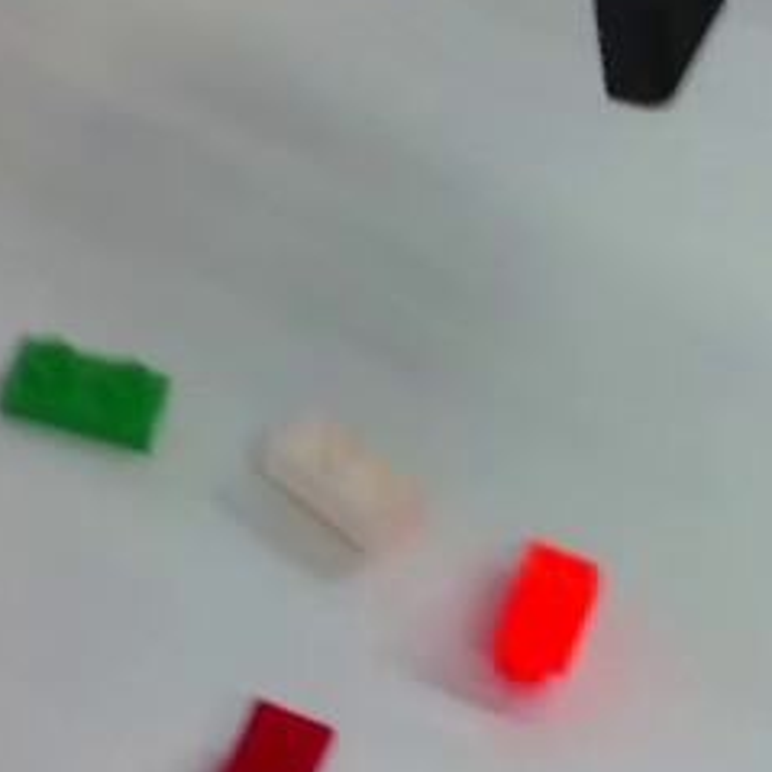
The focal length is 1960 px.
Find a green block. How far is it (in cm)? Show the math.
Position in the image: (111, 398)
Edge pixels: (9, 371), (159, 412)
Span in the image = √((159 - 9)² + (412 - 371)²) = 156 px
Physical span ≈ 3.0 cm
Depth = focal length · physical span / span in the image = 1960 · 3.0 / 156 = 37.7 cm
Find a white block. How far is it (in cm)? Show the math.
Position in the image: (318, 460)
Edge pixels: (281, 431), (405, 530)
Span in the image = √((405 - 281)² + (530 - 431)²) = 159 px
Physical span ≈ 3.4 cm
Depth = focal length · physical span / span in the image = 1960 · 3.4 / 159 = 41.9 cm
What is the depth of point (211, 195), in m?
0.47
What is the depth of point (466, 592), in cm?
39.3
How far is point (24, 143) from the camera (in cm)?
46.2
